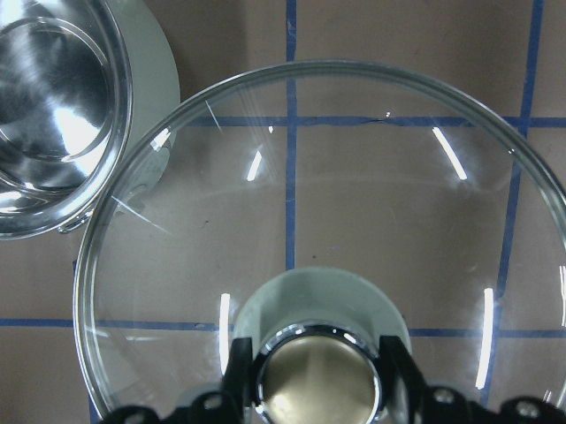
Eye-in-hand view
Give me the direct distance from the spot at (x=268, y=170) to the pot at (x=53, y=115). approx 0.214 m
Looking at this photo, is the spot at (x=58, y=289) farther from the camera than the pot at (x=53, y=115)? Write 1 for yes and 0 for no. 1
Checking: how far is the spot at (x=92, y=291) from my camera right now? Around 0.205 m.
Please tell me the depth of the spot at (x=19, y=41) as seen from the camera. 0.377 m from the camera.
How far from the camera would you say the spot at (x=421, y=280) is? I'd estimate 0.448 m.
Now find how far the spot at (x=58, y=289) is from the spot at (x=421, y=280). It's about 0.416 m.
So is the spot at (x=89, y=63) further from the camera than 0.73 m, would you say? Write 1 for yes and 0 for no. 0
I'd like to know the distance between the spot at (x=89, y=63) and the spot at (x=92, y=291). About 0.263 m.
